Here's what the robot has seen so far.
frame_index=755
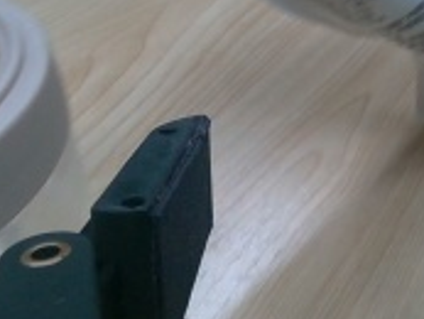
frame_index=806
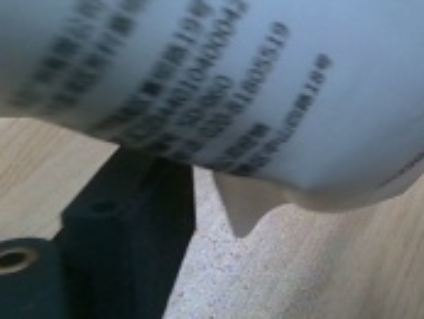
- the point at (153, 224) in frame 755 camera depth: 8 centimetres
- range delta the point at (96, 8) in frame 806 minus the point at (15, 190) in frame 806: -15 centimetres
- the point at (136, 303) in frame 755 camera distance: 8 centimetres
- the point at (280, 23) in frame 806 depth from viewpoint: 7 centimetres
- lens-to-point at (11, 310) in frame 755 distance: 7 centimetres
